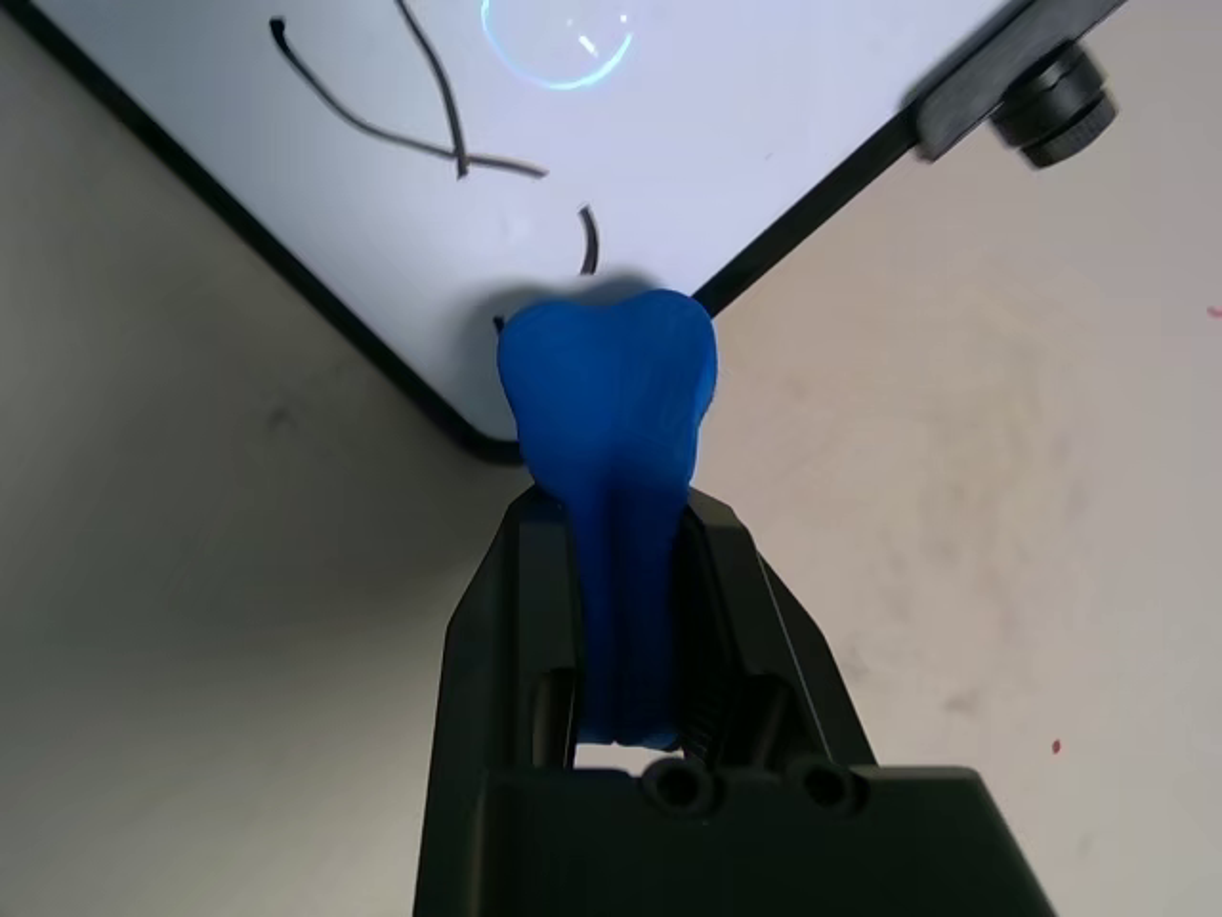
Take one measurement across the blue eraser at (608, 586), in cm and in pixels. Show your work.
Real span ≈ 7.0 cm
Edges: (608, 302), (608, 744)
Span in pixels = 744 - 302 = 442 px
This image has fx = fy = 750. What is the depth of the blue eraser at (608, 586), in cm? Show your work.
Depth = focal length * real span / span in pixels = 750 * 7.0 / 442 = 11.9 cm
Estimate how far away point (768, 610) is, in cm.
9.8
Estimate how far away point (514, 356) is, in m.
0.121
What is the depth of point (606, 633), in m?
0.115
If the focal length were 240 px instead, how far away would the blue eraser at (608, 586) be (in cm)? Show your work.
Depth = focal length * real span / span in pixels = 240 * 7.0 / 442 = 3.8 cm
